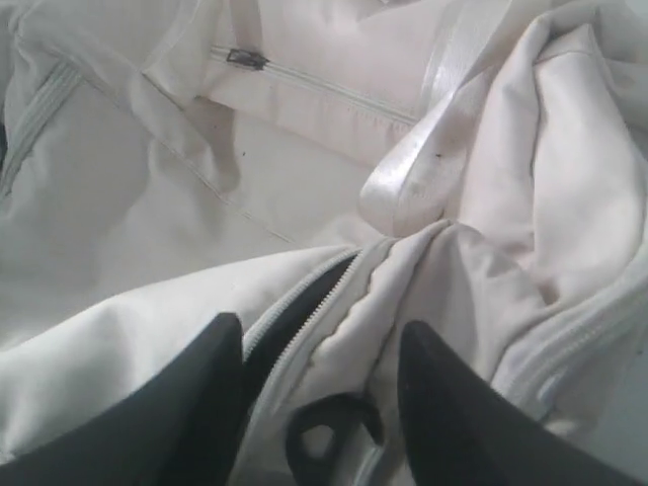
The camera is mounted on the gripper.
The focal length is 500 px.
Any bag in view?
Yes
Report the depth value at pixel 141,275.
355 millimeters
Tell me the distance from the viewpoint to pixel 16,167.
368 millimeters
